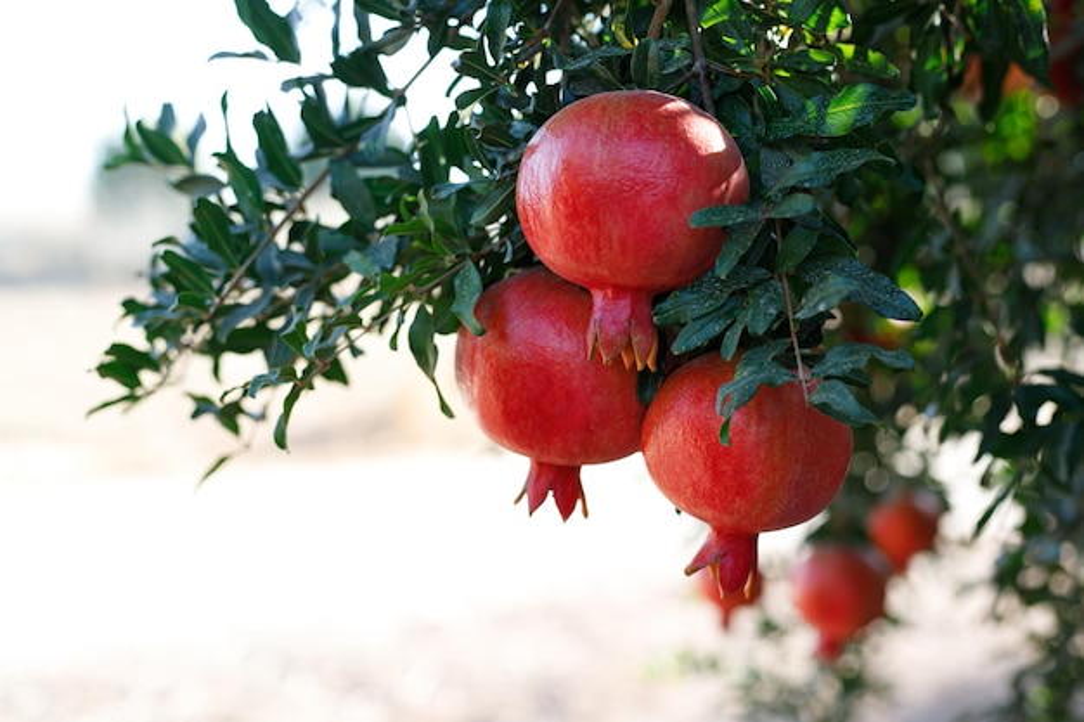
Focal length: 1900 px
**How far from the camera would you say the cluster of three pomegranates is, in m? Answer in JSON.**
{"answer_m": 0.723}

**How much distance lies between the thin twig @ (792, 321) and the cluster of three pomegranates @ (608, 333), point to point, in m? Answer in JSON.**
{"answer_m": 0.070}

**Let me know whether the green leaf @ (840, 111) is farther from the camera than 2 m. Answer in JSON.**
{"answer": false}

